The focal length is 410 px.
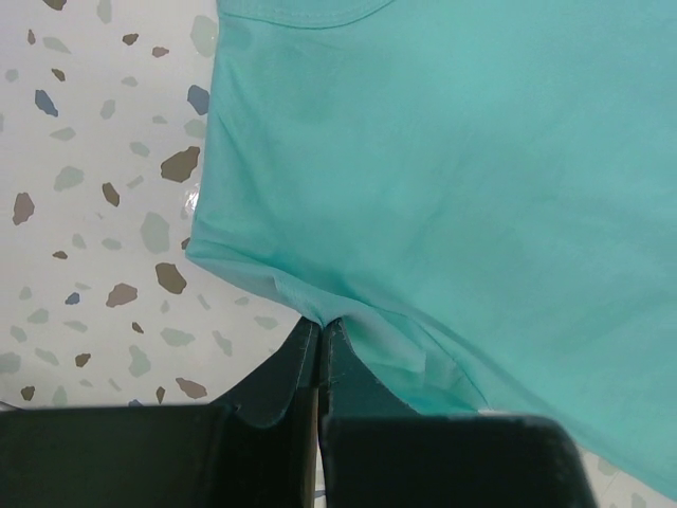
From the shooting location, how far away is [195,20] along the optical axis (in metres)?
0.210

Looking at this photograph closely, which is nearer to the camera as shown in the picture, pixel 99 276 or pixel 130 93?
pixel 130 93

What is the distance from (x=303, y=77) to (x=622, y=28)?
0.159 m

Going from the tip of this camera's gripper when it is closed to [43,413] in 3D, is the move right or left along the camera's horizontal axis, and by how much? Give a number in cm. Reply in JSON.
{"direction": "left", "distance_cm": 1.7}

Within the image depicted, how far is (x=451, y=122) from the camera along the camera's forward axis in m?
0.215

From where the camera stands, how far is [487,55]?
0.206 m

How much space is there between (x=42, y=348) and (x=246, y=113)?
0.200 meters

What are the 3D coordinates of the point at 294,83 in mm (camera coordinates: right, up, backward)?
(-26, 91, -214)

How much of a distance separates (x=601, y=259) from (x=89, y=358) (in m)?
0.314

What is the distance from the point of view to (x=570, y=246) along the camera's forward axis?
8.93 inches

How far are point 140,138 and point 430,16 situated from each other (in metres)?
0.166

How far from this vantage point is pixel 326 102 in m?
0.216

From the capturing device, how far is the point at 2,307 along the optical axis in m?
0.255

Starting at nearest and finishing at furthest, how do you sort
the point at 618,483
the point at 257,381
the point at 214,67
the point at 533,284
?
the point at 257,381
the point at 214,67
the point at 533,284
the point at 618,483

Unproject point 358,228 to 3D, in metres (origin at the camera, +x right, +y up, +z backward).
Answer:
(0.007, 0.016, -0.229)

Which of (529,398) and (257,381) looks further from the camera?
(529,398)

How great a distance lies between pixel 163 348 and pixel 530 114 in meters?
0.251

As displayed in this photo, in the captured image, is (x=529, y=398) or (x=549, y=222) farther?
(x=529, y=398)

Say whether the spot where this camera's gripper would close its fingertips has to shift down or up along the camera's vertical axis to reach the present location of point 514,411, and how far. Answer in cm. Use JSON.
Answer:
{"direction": "down", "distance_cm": 7.0}

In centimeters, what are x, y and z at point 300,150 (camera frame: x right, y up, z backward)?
(-2.4, 5.7, -22.2)

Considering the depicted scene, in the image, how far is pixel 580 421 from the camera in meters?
0.250

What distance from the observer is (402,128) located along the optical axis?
217 millimetres

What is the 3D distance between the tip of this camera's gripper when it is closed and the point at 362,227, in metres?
0.092

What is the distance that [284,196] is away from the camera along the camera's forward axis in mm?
226

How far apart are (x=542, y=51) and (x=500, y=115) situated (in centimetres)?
3.6

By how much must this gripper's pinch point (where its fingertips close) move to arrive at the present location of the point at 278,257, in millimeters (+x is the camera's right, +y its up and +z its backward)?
(-29, 24, -85)

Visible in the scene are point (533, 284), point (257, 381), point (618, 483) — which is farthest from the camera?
point (618, 483)
